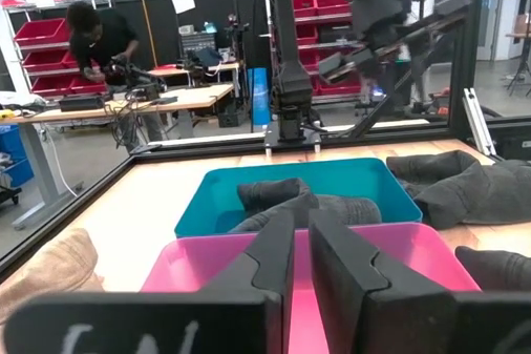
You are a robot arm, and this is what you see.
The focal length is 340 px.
Input: How far the fingers are from the cloth near <463, 191>?
Output: 0.402 m
Input: How far the fingers are from the pink tray near <195, 257>?
Output: 0.264 m
